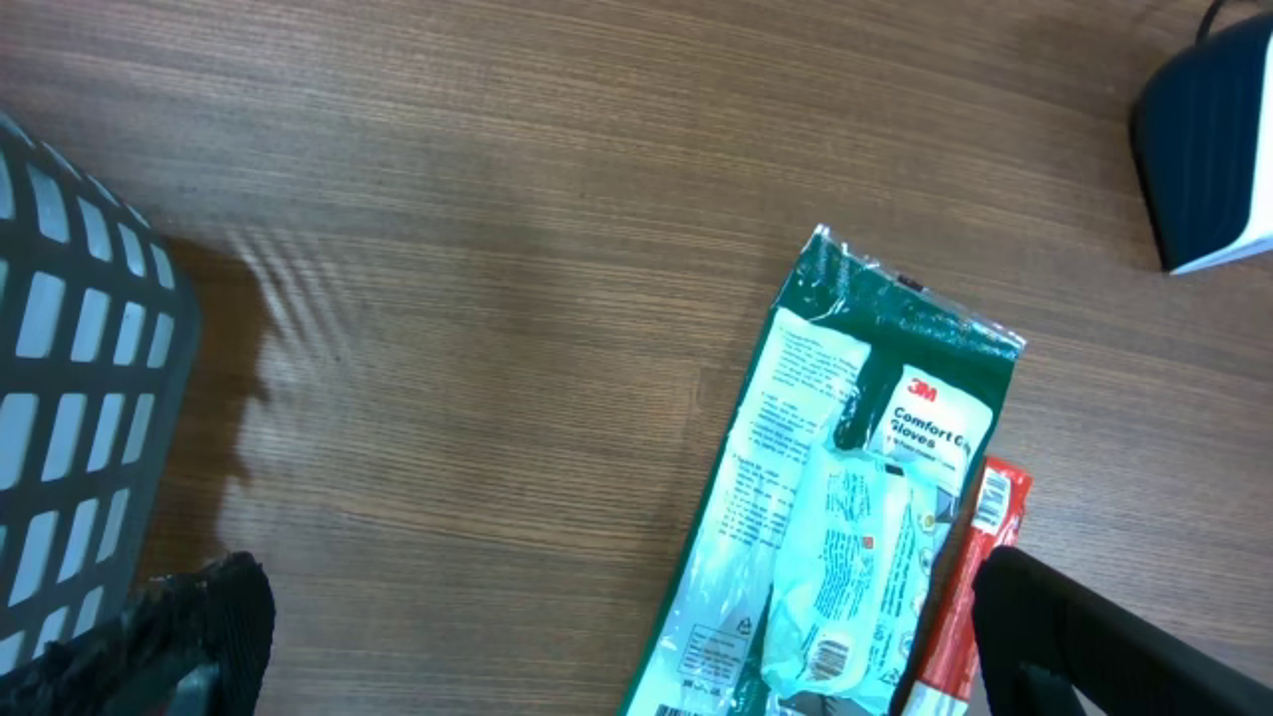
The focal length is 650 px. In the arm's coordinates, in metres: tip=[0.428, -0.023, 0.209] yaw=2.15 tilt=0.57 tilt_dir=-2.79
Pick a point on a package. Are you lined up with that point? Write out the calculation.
Package: at (882, 366)
Where the gripper would land: (568, 474)
Offset right in the image ~ 0.156 m
Offset up in the image ~ 0.054 m
Image right, in the arm's axes = (cos(yaw), sin(yaw)) = (cos(2.15), sin(2.15)) = (-0.547, 0.837)
Image up, in the arm's axes = (-sin(yaw), cos(yaw)) = (-0.837, -0.547)
Move = offset right * image right + offset up * image up = 0.156 * (-0.547, 0.837) + 0.054 * (-0.837, -0.547) = (-0.131, 0.101) m
Target = tip + move = (0.428, -0.023) + (-0.131, 0.101) = (0.297, 0.078) m
Length of the move = sqrt((-0.131)**2 + 0.101**2) = 0.165 m
Lined up (within 0.02 m)? 0.165 >= 0.02, so no
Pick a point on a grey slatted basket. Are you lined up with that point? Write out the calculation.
Grey slatted basket: at (100, 307)
Where the gripper would land: (568, 474)
Offset right in the image ~ -0.154 m
Offset up in the image ~ 0.060 m
Image right, in the arm's axes = (cos(yaw), sin(yaw)) = (cos(2.15), sin(2.15)) = (-0.547, 0.837)
Image up, in the arm's axes = (-sin(yaw), cos(yaw)) = (-0.837, -0.547)
Move = offset right * image right + offset up * image up = -0.154 * (-0.547, 0.837) + 0.060 * (-0.837, -0.547) = (0.034, -0.162) m
Target = tip + move = (0.428, -0.023) + (0.034, -0.162) = (0.462, -0.185) m
Length of the move = sqrt(0.034**2 + (-0.162)**2) = 0.166 m
Lined up (within 0.02 m)? 0.166 >= 0.02, so no
